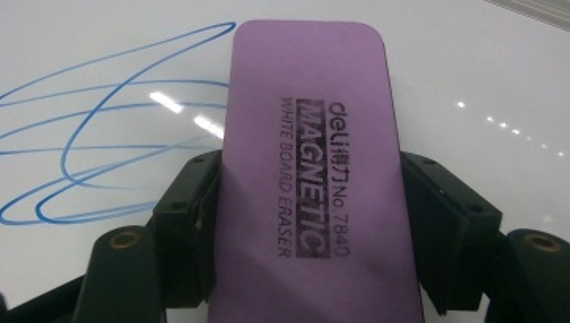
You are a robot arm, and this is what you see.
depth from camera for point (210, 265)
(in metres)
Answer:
about 0.075 metres
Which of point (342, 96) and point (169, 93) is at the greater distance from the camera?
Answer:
point (169, 93)
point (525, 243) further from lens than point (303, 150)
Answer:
no
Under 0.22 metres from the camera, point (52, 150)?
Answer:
yes
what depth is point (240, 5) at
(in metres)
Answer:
about 0.156 metres
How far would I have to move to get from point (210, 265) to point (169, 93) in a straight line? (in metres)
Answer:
about 0.083 metres
